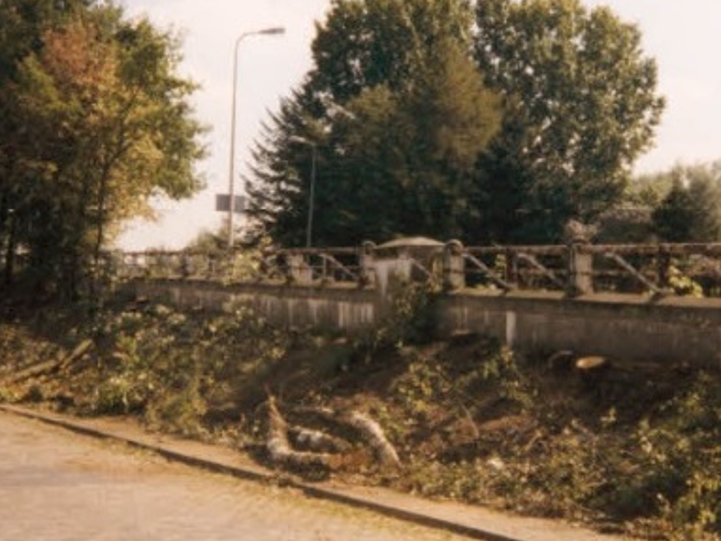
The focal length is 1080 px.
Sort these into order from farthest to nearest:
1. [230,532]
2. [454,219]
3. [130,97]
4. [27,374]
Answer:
1. [454,219]
2. [130,97]
3. [27,374]
4. [230,532]

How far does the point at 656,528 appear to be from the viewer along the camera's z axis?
1032 centimetres

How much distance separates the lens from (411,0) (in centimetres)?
5691

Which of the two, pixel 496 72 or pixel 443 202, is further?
pixel 496 72

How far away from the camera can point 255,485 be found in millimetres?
13823

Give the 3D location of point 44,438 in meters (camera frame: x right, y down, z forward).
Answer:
(-5.27, 2.79, 18.20)

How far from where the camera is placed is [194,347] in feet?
79.2

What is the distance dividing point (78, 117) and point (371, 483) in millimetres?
21725

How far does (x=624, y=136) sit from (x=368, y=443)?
45.3 metres

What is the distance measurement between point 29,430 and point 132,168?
1592 centimetres

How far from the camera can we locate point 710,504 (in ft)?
34.1

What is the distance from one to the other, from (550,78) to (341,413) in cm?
4383

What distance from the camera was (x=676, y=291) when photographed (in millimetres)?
14321

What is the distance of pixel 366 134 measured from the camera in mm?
47968

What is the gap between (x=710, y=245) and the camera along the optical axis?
13.1m

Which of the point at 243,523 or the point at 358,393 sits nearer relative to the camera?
the point at 243,523

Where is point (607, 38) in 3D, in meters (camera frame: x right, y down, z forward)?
(13.04, -12.24, 57.01)

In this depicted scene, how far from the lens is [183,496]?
1280cm

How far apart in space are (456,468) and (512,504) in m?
1.53

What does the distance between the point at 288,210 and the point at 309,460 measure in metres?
37.5

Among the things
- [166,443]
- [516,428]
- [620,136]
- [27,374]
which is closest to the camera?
[516,428]

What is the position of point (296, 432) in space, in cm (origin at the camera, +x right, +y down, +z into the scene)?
(-92, 233, 1560)

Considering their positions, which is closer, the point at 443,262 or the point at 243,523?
the point at 243,523
